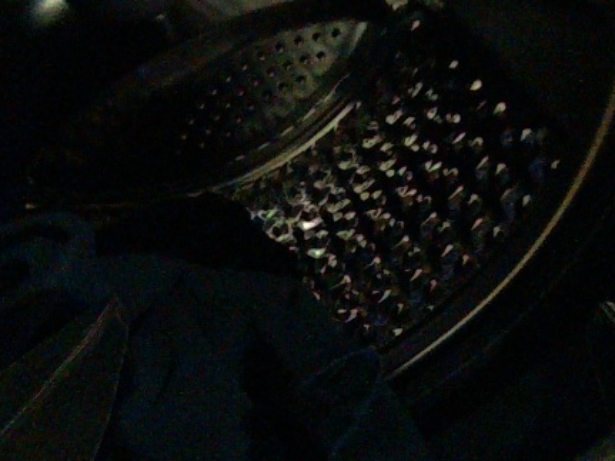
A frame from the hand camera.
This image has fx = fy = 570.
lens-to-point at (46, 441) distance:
7.7 cm
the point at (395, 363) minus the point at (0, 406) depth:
23.6 cm
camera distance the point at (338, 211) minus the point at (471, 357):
23.9 cm
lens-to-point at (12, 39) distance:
42.3 cm
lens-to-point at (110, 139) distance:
53.0 cm
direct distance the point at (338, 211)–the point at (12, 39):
30.4 cm
